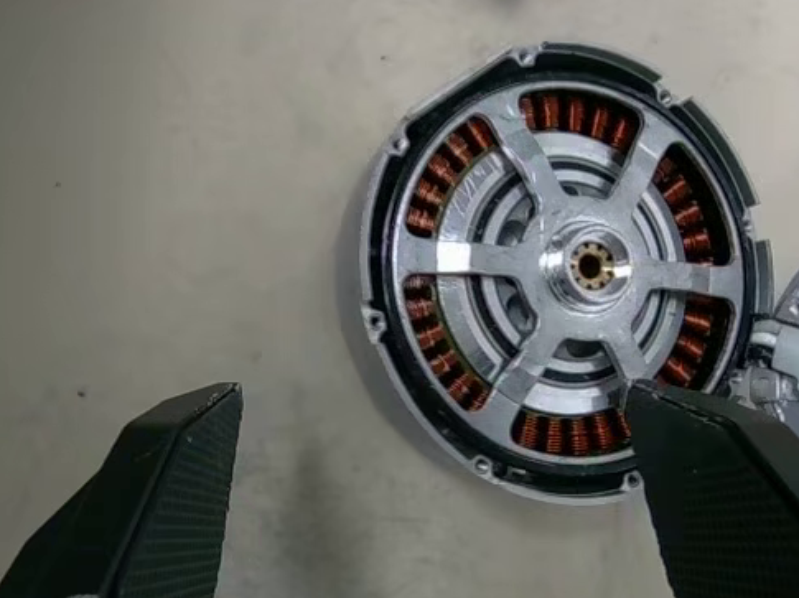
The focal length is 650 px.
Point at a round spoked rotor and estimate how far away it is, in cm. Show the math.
Position in the image: (559, 249)
Edge pixels: (423, 423), (682, 104)
Size in pixels = √((682 - 423)² + (423 - 104)²) = 411 px
Physical size ≈ 9.1 cm
Distance = focal length · physical size / size in pixels = 650 · 9.1 / 411 = 14.4 cm
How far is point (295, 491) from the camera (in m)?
0.14
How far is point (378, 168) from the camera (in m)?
0.14
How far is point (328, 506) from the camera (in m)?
0.14
